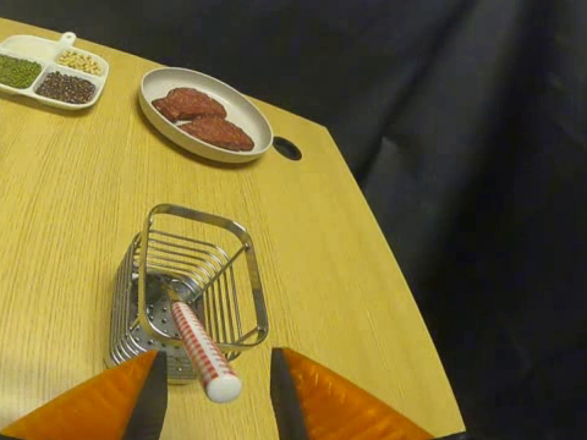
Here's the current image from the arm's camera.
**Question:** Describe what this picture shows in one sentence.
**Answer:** A gripper with orange fingers is over a light wooden table holding a metal wire basket with a red-and-white striped handle in it, a pale round dish with two reddish-brown pieces of what looks like meat, and a white divided dish of beans and grains.

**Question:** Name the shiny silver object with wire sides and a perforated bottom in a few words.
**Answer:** a metal wire utensil holder

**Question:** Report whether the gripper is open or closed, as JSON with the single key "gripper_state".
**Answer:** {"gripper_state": "open"}

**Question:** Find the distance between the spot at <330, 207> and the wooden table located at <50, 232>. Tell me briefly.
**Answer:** It's about 36.4 cm.

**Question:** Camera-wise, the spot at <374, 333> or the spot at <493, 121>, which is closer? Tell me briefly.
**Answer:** The closer one is the spot at <374, 333>.

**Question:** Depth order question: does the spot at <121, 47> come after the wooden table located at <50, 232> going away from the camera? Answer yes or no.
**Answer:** yes

